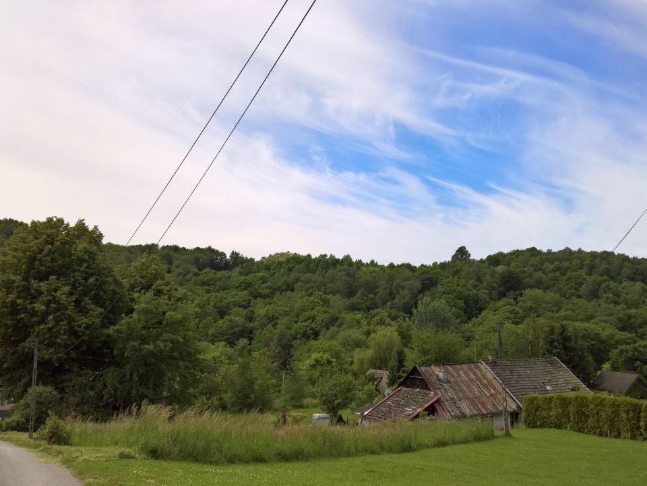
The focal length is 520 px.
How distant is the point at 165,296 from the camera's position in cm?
3699

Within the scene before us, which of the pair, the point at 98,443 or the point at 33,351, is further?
the point at 33,351

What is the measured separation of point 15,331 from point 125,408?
8354 millimetres

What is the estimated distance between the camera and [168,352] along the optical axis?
33.6m

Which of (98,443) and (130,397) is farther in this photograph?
(130,397)

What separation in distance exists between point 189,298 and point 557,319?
196ft

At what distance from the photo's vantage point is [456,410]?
3234 centimetres

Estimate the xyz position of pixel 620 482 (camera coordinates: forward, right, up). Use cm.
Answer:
(1401, 797, -642)

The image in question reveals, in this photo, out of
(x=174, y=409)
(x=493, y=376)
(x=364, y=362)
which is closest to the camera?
(x=174, y=409)

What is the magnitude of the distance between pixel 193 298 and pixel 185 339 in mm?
11745

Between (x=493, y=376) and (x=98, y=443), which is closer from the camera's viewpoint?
(x=98, y=443)

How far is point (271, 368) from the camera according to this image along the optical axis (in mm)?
60108

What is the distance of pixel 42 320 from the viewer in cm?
3270

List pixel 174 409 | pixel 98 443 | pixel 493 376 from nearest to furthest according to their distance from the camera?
pixel 98 443 → pixel 174 409 → pixel 493 376

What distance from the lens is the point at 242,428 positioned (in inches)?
680

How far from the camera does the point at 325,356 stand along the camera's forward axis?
59.1m

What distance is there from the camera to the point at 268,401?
47.9 metres

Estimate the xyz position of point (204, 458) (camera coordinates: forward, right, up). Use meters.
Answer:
(15.68, -3.55, -6.43)

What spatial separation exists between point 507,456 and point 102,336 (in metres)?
25.8

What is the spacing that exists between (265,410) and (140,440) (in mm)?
32136

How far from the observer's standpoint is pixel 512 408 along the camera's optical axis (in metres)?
33.9

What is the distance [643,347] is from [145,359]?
210 ft

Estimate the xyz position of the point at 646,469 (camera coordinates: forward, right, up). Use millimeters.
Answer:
(16030, 9937, -6955)
